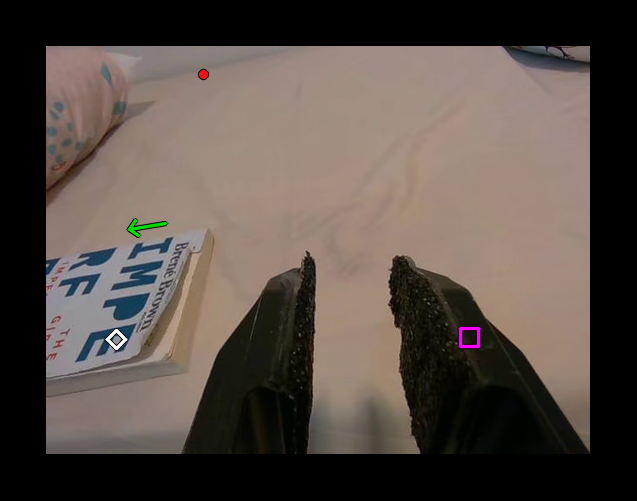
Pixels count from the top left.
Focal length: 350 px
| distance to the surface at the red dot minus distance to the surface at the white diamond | 0.57m |
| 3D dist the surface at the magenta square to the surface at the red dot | 0.91m |
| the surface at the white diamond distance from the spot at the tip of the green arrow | 0.15m |
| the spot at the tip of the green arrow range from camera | 0.36m |
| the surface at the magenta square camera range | 0.07m |
